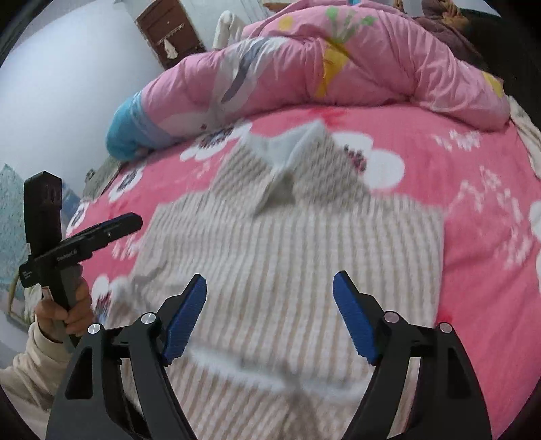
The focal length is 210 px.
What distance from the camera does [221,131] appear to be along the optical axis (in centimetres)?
62.1

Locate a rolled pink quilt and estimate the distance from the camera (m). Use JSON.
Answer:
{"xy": [338, 64], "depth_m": 0.364}

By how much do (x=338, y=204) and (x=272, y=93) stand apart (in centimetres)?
44.6

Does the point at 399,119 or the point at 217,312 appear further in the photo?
the point at 399,119

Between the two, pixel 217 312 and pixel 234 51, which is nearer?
pixel 217 312

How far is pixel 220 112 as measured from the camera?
1.990 feet

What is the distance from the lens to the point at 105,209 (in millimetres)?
624

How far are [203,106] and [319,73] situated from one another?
0.379 metres

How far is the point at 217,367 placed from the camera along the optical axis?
16.5cm

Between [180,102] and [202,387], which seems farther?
[180,102]

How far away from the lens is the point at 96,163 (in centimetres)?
139.4

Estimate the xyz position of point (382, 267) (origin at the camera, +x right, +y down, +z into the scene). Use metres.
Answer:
(0.104, 0.039, 0.167)

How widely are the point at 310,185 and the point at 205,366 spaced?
23.3 centimetres

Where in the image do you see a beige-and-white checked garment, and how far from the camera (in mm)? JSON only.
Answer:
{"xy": [294, 254], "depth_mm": 214}

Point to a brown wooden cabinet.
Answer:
[168,30]

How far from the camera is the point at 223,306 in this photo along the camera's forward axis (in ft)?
0.644

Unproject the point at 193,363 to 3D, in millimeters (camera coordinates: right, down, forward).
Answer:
(-76, 143, 172)

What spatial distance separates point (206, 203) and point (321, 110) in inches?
14.87

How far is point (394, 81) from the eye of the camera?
1.166 feet

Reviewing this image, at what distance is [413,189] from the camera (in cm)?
24.2
